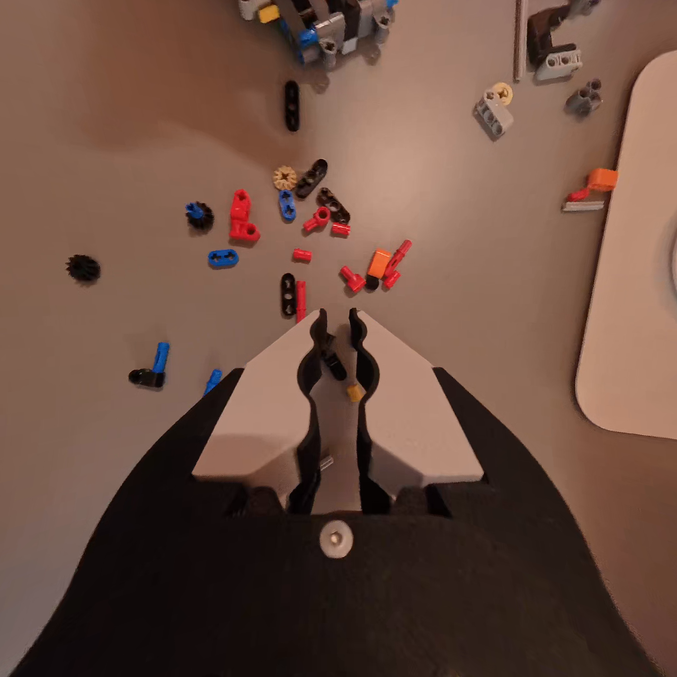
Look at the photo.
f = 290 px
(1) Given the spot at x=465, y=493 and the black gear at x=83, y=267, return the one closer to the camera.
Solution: The spot at x=465, y=493
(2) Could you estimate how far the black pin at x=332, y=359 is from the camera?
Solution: 16.2 centimeters
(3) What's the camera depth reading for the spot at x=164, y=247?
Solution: 15.7 centimeters
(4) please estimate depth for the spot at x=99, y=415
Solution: 15.9 centimeters
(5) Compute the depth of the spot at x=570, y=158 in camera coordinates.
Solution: 17.2 centimeters
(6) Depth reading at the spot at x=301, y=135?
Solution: 16.0 centimeters
